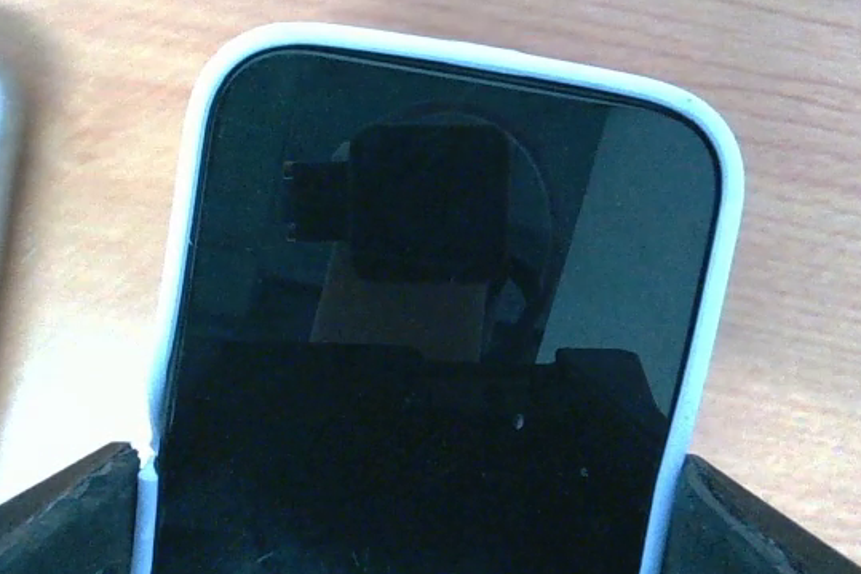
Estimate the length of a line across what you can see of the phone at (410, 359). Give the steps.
True span ≈ 7.4 cm
Edges: (160, 324), (699, 401)
Span in pixels = sqrt((699 - 160)^2 + (401 - 324)^2) = 544 px
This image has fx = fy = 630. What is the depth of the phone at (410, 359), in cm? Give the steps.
Depth = focal length * true span / span in pixels = 630 * 7.4 / 544 = 8.6 cm
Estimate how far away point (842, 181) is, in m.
0.118
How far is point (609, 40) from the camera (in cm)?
11.6
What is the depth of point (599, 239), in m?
0.084
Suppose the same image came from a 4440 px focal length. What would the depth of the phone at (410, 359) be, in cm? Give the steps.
Depth = focal length * true span / span in pixels = 4440 * 7.4 / 544 = 60.4 cm
